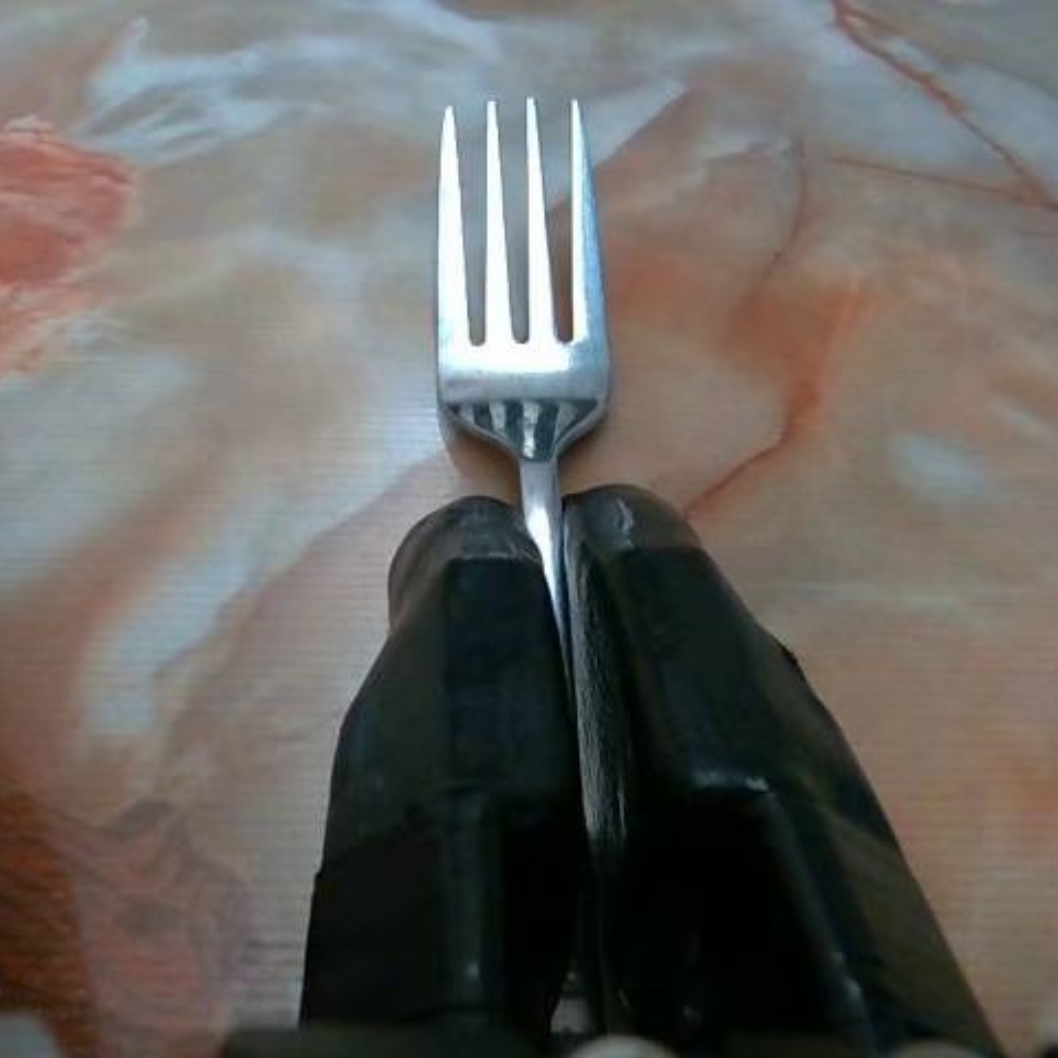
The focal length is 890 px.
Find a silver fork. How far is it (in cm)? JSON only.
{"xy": [534, 395], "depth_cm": 12.3}
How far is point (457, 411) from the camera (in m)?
0.123
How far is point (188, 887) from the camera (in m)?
0.089
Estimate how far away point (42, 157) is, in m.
0.157
